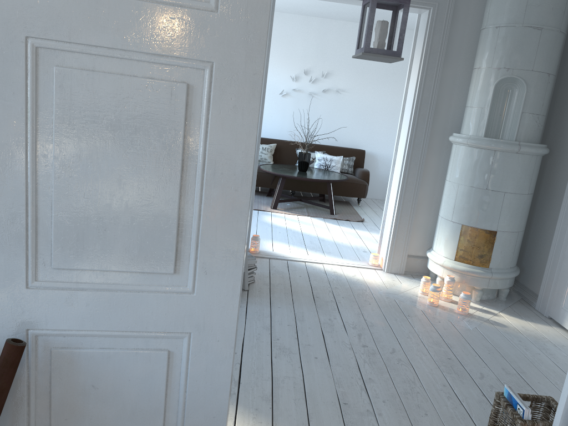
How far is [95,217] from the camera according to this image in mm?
1230

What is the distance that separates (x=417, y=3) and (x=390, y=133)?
4.32m

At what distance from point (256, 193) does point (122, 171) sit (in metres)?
6.42

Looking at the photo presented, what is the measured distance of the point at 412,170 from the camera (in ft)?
14.4

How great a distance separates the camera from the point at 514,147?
3.74 meters

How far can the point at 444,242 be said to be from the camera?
4181 millimetres

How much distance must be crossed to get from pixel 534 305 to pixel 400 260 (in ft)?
3.84

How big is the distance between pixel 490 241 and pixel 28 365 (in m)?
3.55

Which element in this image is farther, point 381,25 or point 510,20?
point 510,20

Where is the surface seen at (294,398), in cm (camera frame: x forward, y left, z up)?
(246, -5, -88)

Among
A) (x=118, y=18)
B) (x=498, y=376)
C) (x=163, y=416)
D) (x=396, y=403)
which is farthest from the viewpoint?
(x=498, y=376)

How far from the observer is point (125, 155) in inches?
47.5

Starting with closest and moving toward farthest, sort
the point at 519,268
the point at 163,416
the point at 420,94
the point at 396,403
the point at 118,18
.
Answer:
the point at 118,18
the point at 163,416
the point at 396,403
the point at 420,94
the point at 519,268

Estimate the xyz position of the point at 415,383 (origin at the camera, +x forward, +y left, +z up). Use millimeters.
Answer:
(2727, -727, -896)

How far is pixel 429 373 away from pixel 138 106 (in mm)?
2355

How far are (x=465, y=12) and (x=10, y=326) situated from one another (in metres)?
4.17

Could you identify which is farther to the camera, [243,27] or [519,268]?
[519,268]

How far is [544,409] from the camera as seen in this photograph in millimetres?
2262

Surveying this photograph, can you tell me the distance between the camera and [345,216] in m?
6.86

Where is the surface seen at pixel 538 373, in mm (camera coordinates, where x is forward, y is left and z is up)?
(3020, -1565, -931)

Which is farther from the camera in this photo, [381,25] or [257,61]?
[381,25]

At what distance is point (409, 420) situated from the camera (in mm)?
2382

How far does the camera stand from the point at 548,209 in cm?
420
